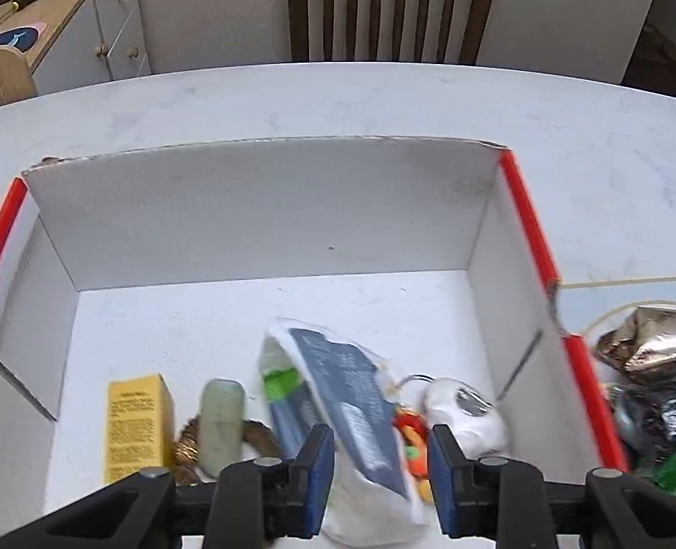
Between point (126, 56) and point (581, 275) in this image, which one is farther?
point (126, 56)

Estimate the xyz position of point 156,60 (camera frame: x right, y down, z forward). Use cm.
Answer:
(-43.8, -51.6, 112.4)

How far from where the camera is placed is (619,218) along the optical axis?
15.73 inches

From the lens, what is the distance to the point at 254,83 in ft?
1.646

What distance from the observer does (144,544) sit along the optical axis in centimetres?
7.0

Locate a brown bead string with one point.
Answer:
(258,434)

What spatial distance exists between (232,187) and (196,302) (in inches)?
3.47

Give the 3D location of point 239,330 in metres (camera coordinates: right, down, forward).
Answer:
(-0.062, 0.034, 0.322)

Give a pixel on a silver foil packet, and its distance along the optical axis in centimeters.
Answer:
(672, 340), 26.1 centimeters

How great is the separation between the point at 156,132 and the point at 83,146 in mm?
75

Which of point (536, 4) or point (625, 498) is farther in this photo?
point (536, 4)

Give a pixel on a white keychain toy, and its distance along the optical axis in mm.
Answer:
[467,413], 254 mm

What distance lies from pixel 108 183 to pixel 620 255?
1.213ft

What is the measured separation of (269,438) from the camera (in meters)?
0.266

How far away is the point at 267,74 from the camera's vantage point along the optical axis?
0.514 m

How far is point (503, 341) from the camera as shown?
0.925ft

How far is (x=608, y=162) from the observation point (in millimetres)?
448

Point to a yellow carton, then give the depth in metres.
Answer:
[136, 427], 0.246 metres

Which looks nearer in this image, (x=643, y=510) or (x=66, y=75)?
(x=643, y=510)

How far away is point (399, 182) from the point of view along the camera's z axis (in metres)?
0.291

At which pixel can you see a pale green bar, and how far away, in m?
(221,424), 0.253 m

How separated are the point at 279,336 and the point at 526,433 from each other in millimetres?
136
